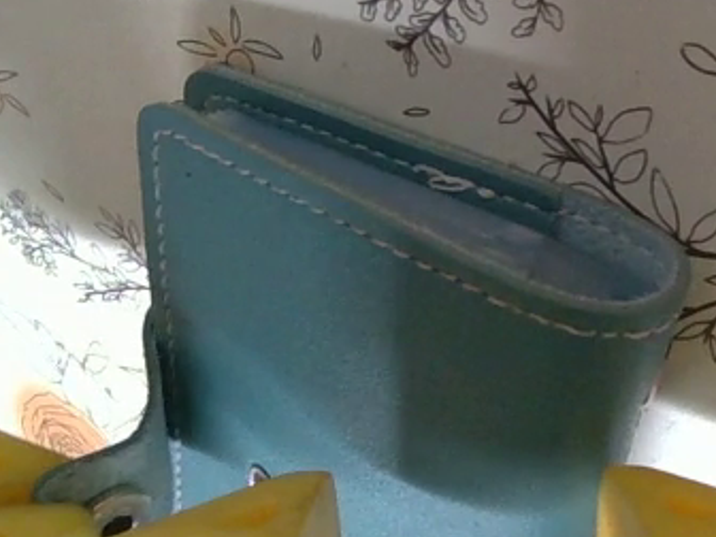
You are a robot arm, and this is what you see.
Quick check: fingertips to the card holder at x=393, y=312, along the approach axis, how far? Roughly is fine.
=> About 0.01 meters
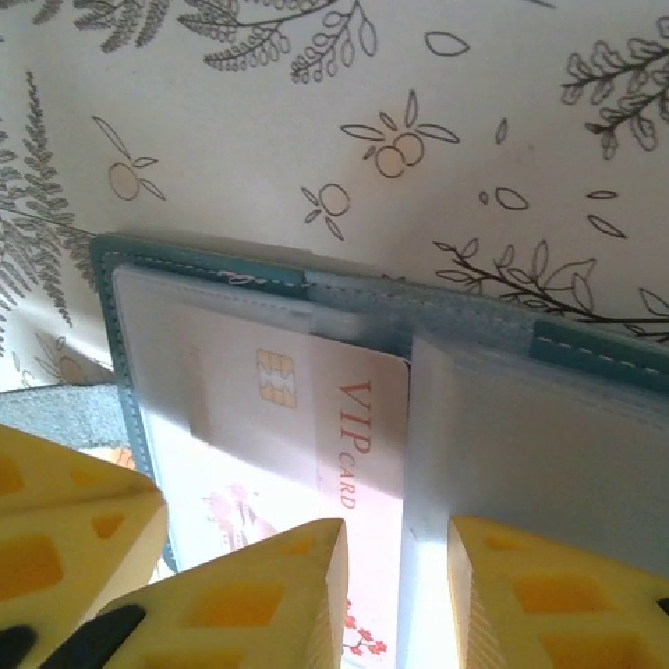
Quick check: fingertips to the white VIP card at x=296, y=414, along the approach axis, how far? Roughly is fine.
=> About 0.02 meters
